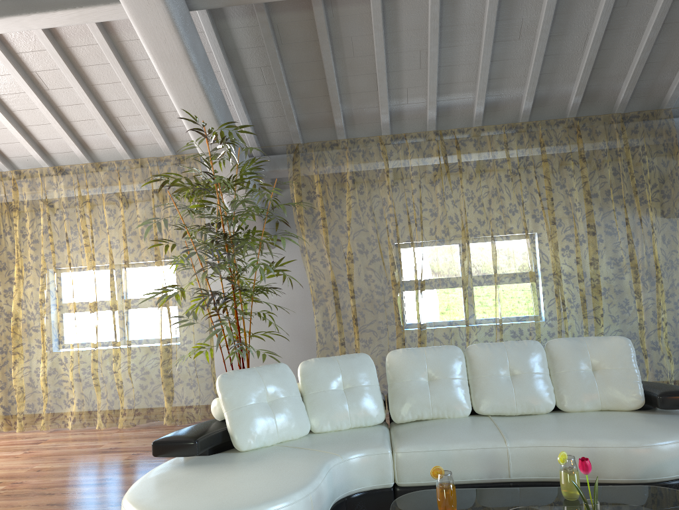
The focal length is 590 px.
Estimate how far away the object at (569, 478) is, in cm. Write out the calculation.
Opposite edges: (564, 452), (568, 500)
Actual size ≈ 19.3 cm
Apparent size = √((568 - 564)² + (500 - 452)²) = 48 px
Distance from the camera = focal length · actual size / apparent size = 590 · 19.3 / 48 = 237.2 cm
